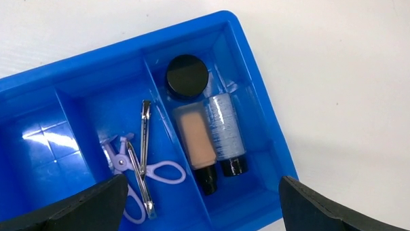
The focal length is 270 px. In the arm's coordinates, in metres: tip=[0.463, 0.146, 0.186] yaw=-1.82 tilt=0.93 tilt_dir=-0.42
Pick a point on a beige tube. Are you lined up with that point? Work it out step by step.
Beige tube: pixel (195, 143)
Going straight down, the gripper lands at: (180, 170)
Error right in the picture ≈ 0.015 m
Error up in the picture ≈ 0.029 m
Picture right, in the arm's axes = (cos(yaw), sin(yaw)) = (cos(-1.82), sin(-1.82)) = (-0.247, -0.969)
Picture up, in the arm's axes = (-sin(yaw), cos(yaw)) = (0.969, -0.247)
Move = error right × picture right + error up × picture up = 0.015 × (-0.247, -0.969) + 0.029 × (0.969, -0.247) = (0.024, -0.022) m
New position = tip + move = (0.463, 0.146) + (0.024, -0.022) = (0.487, 0.124) m
Length of the move = √(0.024² + (-0.022)²) = 0.033 m
Lined up (within 0.02 m)? 0.033 ≥ 0.02, so no
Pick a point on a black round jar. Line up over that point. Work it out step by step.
Black round jar: pixel (187, 75)
Going straight down, the gripper lands at: (180, 170)
Error right in the picture ≈ 0.007 m
Error up in the picture ≈ 0.100 m
Picture right, in the arm's axes = (cos(yaw), sin(yaw)) = (cos(-1.82), sin(-1.82)) = (-0.247, -0.969)
Picture up, in the arm's axes = (-sin(yaw), cos(yaw)) = (0.969, -0.247)
Move = error right × picture right + error up × picture up = 0.007 × (-0.247, -0.969) + 0.100 × (0.969, -0.247) = (0.095, -0.031) m
New position = tip + move = (0.463, 0.146) + (0.095, -0.031) = (0.558, 0.115) m
Length of the move = √(0.095² + (-0.031)²) = 0.100 m
Lined up to begin with (within 0.02 m)? 0.100 ≥ 0.02, so no
